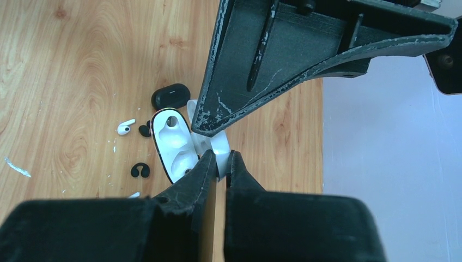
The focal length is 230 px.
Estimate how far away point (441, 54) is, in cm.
14.2
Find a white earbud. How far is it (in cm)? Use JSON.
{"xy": [122, 128], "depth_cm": 33.9}
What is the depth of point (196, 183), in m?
0.09
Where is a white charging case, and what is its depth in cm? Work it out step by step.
Location: (182, 144)
Endpoints: (156, 146), (227, 141)
Size in the image = sqrt((227 - 156)**2 + (146 - 141)**2) = 71 px
Real size ~ 4.5 cm
Depth = focal length * real size / size in the image = 230 * 4.5 / 71 = 14.6 cm
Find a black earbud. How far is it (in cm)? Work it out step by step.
Location: (145, 170)
Endpoints: (131, 170), (149, 170)
Size in the image = 149 - 131 = 18 px
Real size ~ 2.6 cm
Depth = focal length * real size / size in the image = 230 * 2.6 / 18 = 33.2 cm
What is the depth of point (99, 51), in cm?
34.0
